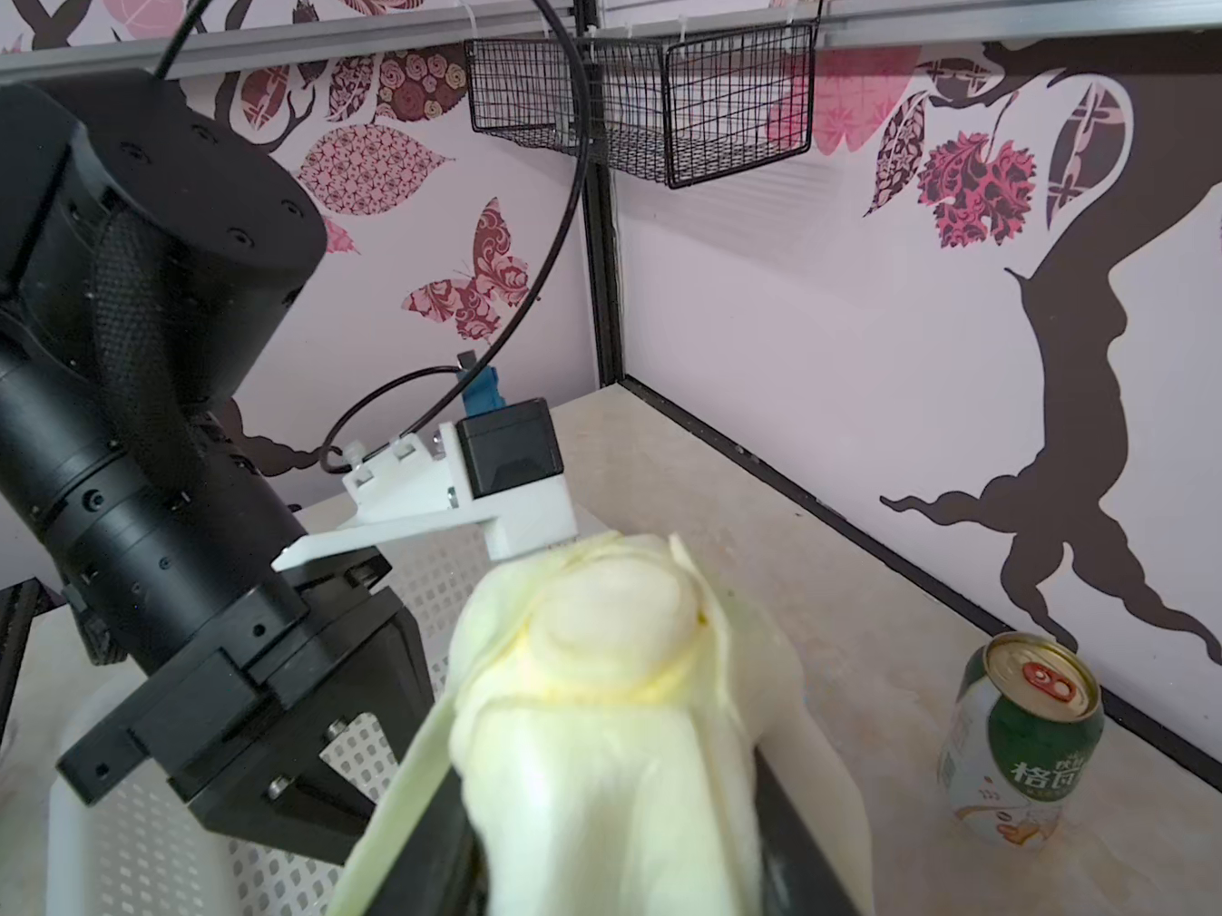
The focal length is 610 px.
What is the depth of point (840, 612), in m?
0.525
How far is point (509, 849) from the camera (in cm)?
6.8
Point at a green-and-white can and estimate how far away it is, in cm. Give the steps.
Location: (1028, 716)
Opposite edges: (994, 839), (1050, 640)
Span in the image = √((1050 - 994)² + (839 - 640)²) = 207 px
Physical span ≈ 11.6 cm
Depth = focal length × physical span / span in the image = 610 × 11.6 / 207 = 34.2 cm
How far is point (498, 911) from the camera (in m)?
0.066
